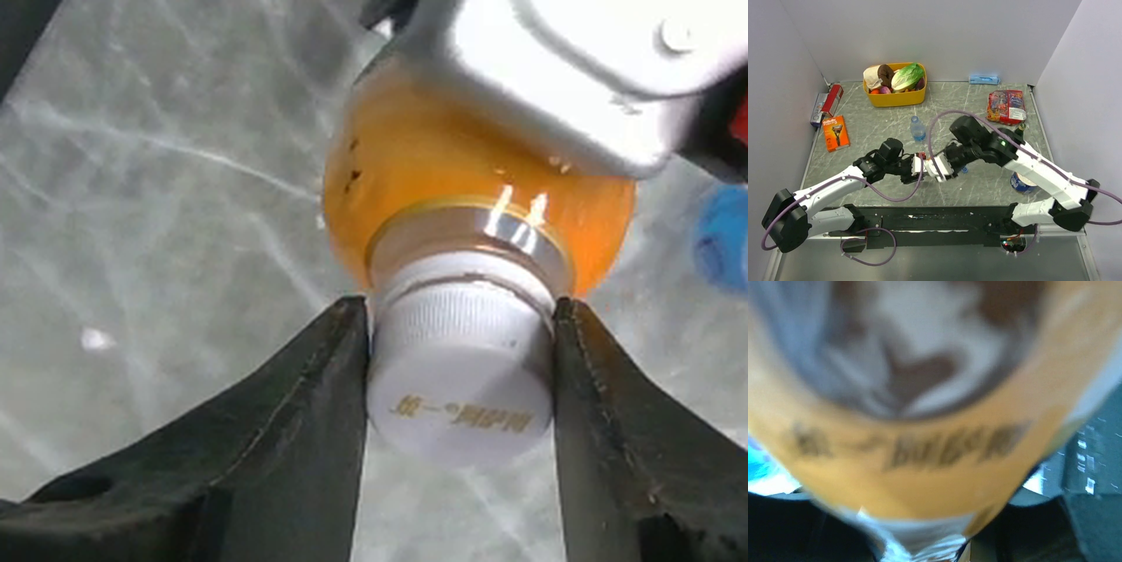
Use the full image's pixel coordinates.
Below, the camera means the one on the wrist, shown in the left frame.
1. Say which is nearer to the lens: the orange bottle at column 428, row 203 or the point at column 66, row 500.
the point at column 66, row 500
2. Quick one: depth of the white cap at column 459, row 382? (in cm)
approximately 13.6 centimeters
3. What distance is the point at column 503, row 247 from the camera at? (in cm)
approximately 14.7 centimeters
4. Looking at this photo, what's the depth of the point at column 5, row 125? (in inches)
approximately 14.3 inches
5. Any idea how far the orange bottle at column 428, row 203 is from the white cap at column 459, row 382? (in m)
approximately 0.035 meters
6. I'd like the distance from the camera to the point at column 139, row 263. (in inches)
approximately 15.6 inches
